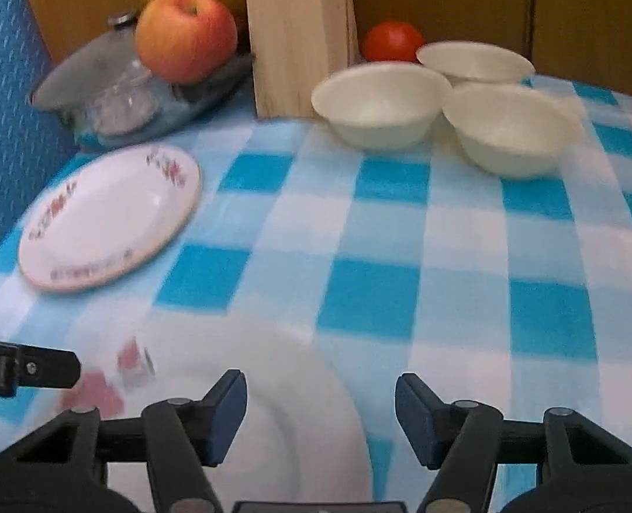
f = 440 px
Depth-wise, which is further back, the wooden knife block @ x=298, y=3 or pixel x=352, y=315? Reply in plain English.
Seen from the camera, of the wooden knife block @ x=298, y=3 and pixel x=352, y=315 the further one is the wooden knife block @ x=298, y=3.
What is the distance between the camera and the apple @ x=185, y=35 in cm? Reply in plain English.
The depth of the apple @ x=185, y=35 is 28.9 centimetres.
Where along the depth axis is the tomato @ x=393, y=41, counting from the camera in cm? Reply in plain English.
The camera is separated from the tomato @ x=393, y=41 by 42.0 centimetres.
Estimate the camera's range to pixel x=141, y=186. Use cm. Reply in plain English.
The camera depth at pixel x=141, y=186 is 36.0 centimetres.
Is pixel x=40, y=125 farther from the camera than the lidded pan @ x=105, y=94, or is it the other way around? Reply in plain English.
Of pixel x=40, y=125 and the lidded pan @ x=105, y=94, the one farther from the camera is pixel x=40, y=125.
